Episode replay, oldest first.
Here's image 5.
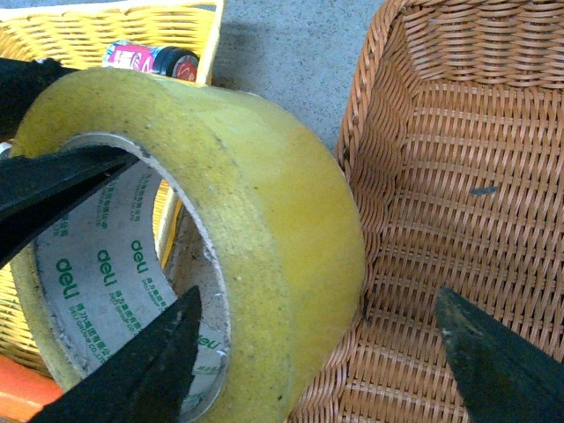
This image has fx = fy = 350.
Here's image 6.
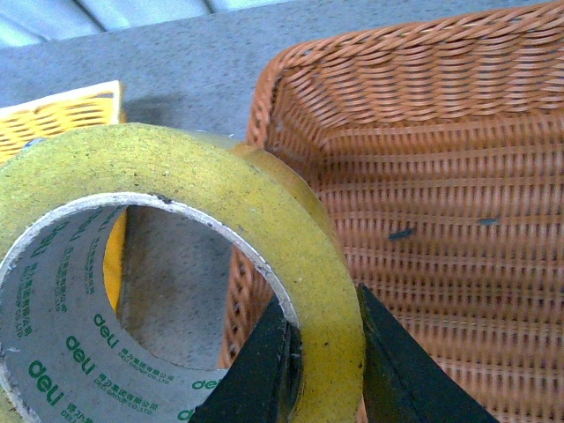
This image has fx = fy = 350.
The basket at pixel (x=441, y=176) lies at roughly 23.3 cm from the camera.
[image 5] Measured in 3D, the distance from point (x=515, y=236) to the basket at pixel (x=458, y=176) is 5.3 cm.
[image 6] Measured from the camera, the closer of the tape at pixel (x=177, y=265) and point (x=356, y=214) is point (x=356, y=214).
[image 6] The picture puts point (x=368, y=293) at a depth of 9.1 cm.
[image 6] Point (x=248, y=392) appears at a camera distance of 6.3 cm.
